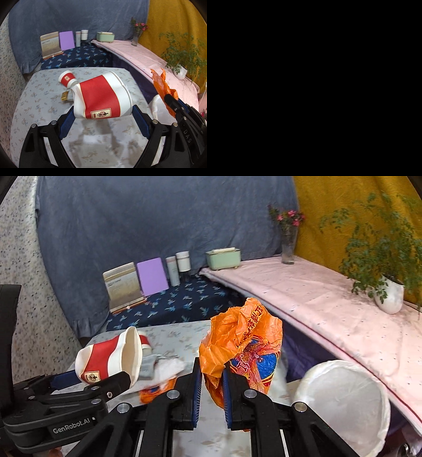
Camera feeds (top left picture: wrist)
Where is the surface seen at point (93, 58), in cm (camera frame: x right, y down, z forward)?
(-9.6, -23.7, 70.5)

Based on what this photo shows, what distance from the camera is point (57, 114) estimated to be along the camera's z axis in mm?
250

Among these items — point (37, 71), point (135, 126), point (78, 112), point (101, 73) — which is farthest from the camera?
point (37, 71)

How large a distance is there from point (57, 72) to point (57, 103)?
0.232m

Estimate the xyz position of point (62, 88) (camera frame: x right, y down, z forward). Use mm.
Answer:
(-199, 21, 345)

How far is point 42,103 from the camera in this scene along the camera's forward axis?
0.873 feet

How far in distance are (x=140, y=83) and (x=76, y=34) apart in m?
0.876

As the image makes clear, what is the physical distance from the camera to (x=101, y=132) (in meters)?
0.232

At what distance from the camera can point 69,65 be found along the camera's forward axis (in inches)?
22.73

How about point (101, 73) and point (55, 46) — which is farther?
point (55, 46)

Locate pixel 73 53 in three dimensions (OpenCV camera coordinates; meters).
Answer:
(-0.296, -0.296, 0.694)

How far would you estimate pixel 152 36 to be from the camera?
0.813 metres

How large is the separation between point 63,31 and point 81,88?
925 mm

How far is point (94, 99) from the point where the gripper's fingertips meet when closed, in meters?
0.026

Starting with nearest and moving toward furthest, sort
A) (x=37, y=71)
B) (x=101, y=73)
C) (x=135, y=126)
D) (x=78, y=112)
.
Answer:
1. (x=78, y=112)
2. (x=135, y=126)
3. (x=101, y=73)
4. (x=37, y=71)

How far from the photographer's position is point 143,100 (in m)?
0.348

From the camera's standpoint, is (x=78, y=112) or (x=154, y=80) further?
(x=154, y=80)

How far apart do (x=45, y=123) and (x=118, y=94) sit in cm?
28.8

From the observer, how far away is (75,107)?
9.9cm

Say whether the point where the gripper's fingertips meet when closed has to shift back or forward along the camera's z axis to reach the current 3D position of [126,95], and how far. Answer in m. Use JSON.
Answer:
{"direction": "back", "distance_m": 0.018}

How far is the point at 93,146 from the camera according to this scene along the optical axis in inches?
7.61

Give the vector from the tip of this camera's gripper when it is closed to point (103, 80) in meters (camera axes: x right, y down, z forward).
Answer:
(-0.001, -0.041, 0.004)

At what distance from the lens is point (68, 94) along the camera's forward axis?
278 mm

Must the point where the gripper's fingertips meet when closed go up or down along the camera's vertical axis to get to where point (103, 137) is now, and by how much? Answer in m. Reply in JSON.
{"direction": "down", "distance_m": 0.142}

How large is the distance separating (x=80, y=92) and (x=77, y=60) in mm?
562

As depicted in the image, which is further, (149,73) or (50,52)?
(50,52)

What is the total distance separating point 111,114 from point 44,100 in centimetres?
32.7
